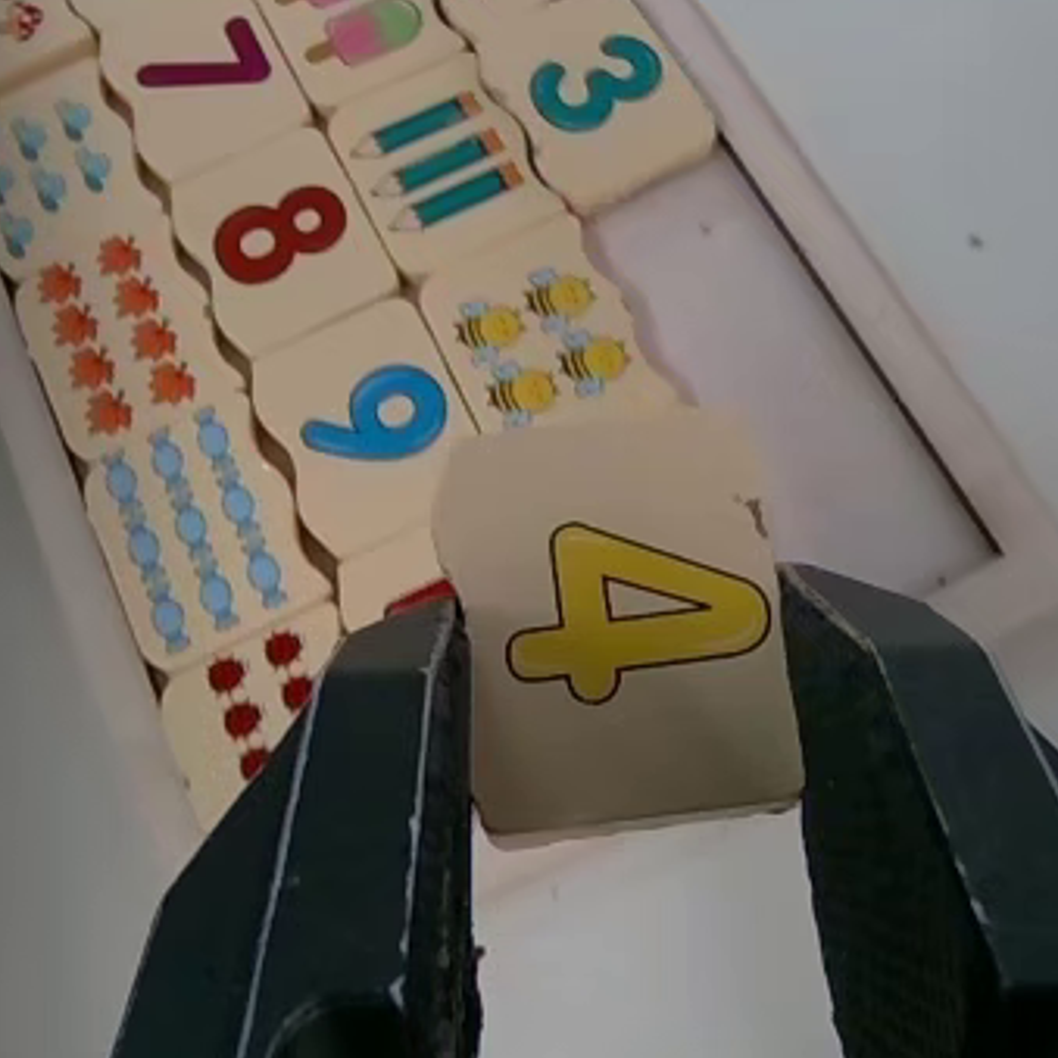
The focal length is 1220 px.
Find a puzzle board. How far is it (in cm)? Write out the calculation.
Location: (363, 54)
Opposite edges: (3, 429), (796, 151)
Apparent size = √((796 − 3)² + (429 − 151)²) = 840 px
Real size ≈ 12.9 cm
Depth = focal length × real size / apparent size = 1220 × 12.9 / 840 = 18.7 cm
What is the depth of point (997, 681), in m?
0.07
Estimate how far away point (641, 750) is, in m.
0.09
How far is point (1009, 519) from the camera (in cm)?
16.5
